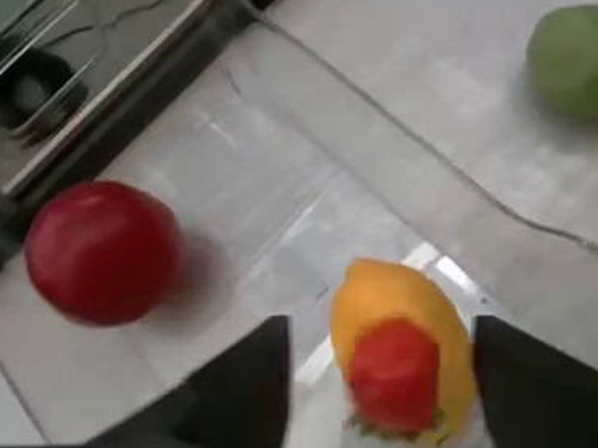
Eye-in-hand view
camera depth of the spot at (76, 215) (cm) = 23.4
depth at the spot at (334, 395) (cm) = 24.6
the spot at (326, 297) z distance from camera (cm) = 26.1
